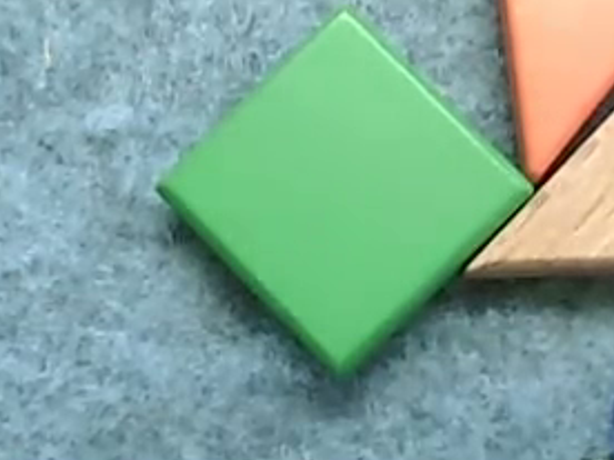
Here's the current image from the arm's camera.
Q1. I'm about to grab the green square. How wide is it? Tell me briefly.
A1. Probably around 3 cm.

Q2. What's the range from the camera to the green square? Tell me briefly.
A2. Roughly 13 cm from the viewpoint.

